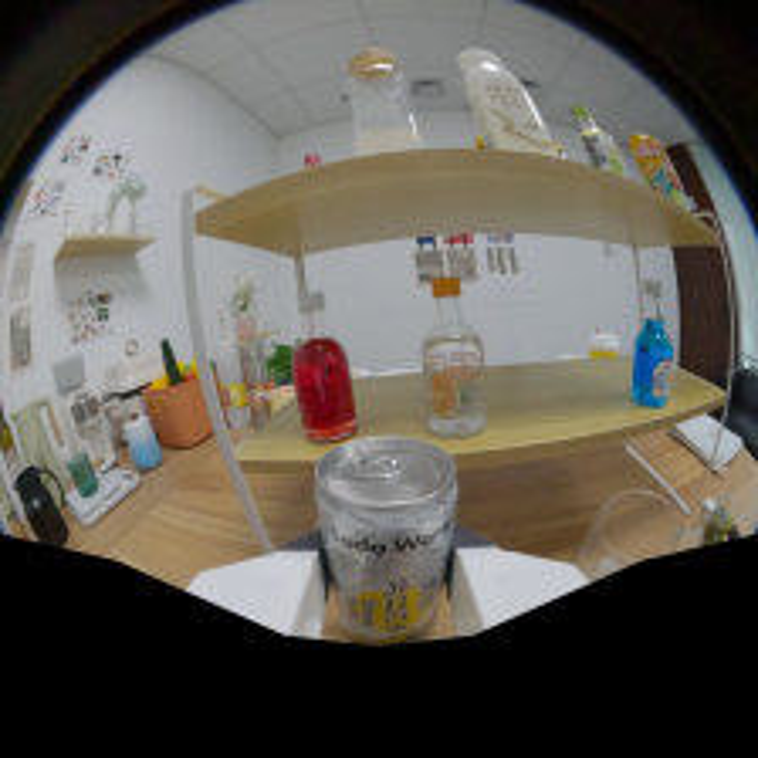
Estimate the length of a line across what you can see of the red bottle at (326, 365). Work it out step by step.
Actual span ≈ 3.2 cm
Endpoints: (296, 370), (347, 363)
Apparent span = √((347 − 296)² + (370 − 363)²) = 51 px
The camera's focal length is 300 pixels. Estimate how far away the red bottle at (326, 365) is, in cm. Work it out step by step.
Depth = focal length × actual span ÷ apparent span = 300 × 3.2 ÷ 51 = 18.8 cm
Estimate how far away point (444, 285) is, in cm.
16.5
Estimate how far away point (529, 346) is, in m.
1.875
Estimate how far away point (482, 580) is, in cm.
7.3
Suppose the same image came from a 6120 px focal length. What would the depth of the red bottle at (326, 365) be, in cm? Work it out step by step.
Depth = focal length × actual span ÷ apparent span = 6120 × 3.2 ÷ 51 = 384.0 cm
